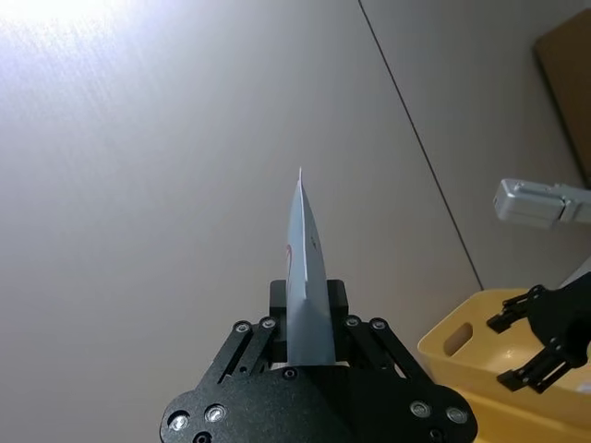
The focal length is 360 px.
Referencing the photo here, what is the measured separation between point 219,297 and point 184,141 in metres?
0.203

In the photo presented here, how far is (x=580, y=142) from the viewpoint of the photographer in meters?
0.828

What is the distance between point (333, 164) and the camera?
56.2 centimetres

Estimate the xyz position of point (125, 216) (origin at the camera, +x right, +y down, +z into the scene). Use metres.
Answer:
(-0.197, -0.008, 0.421)

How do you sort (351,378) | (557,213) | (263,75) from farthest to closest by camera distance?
(263,75) → (557,213) → (351,378)

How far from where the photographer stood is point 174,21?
0.480 meters

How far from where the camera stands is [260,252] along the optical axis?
490 mm

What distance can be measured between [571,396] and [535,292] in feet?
0.368

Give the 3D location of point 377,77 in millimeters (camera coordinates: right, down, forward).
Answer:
(143, -253, 626)

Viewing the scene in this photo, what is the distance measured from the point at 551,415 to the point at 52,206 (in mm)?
594

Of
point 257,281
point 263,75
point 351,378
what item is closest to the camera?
point 351,378

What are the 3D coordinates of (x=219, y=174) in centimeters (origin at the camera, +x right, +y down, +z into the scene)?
(-9.9, -6.4, 47.9)

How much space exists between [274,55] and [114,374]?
0.472 meters

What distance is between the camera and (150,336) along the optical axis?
415 millimetres

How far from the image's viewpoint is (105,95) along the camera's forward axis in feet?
1.407

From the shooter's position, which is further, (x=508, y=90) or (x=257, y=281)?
(x=508, y=90)

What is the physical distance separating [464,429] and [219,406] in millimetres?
73

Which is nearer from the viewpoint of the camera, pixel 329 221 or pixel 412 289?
pixel 329 221

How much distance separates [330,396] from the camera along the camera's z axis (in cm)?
11.4

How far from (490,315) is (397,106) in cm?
40.6

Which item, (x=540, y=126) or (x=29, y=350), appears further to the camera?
(x=540, y=126)

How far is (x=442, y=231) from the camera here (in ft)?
2.121

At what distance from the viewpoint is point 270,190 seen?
509 mm
